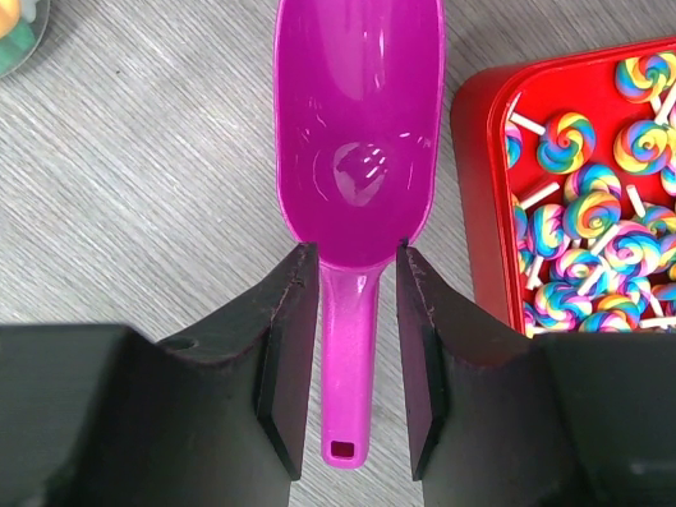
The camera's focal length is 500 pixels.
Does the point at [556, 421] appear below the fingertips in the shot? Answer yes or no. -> Yes.
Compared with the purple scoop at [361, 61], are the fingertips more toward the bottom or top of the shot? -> Bottom.
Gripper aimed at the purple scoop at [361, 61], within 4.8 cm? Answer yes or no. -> Yes.
